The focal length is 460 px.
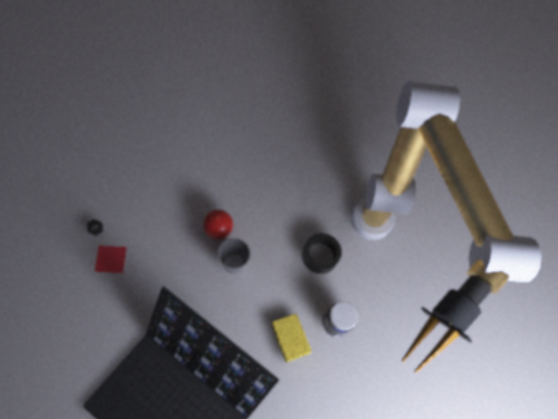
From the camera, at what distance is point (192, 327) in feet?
3.407

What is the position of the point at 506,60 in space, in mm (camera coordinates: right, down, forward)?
(792, -510, 1688)

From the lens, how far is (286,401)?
3.708ft

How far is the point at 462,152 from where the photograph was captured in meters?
0.976

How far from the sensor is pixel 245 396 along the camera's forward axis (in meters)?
1.052

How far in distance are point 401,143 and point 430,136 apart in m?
0.086

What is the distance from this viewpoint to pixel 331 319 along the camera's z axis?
113.1 centimetres

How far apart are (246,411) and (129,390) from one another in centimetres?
29.4

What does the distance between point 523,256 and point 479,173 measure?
189mm

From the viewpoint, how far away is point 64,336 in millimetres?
1144

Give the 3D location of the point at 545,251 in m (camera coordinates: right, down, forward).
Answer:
(0.789, 0.127, 1.386)

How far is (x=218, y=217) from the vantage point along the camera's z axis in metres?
1.232

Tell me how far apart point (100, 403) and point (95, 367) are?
0.090 metres

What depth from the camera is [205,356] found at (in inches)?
41.80

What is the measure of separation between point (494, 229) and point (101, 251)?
0.970m

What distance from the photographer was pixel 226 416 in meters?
1.089

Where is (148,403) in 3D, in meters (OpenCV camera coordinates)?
(-0.320, 0.474, 1.084)
